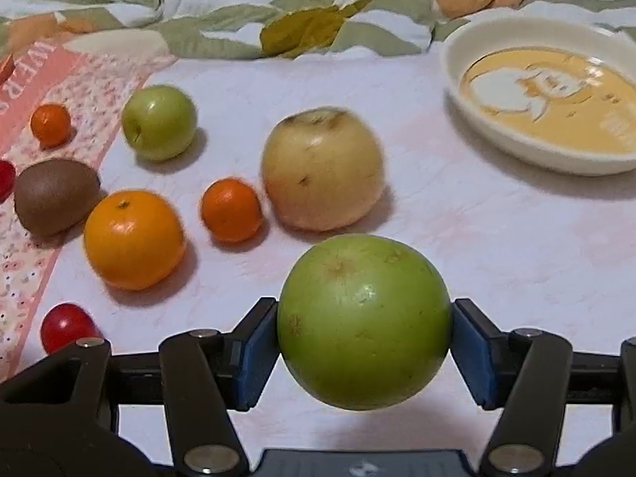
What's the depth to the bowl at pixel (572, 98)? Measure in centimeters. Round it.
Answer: 39
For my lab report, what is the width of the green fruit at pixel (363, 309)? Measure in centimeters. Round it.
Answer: 4
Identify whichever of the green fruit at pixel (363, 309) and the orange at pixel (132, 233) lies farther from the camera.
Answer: orange
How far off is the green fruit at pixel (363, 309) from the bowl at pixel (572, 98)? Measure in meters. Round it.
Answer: 0.34
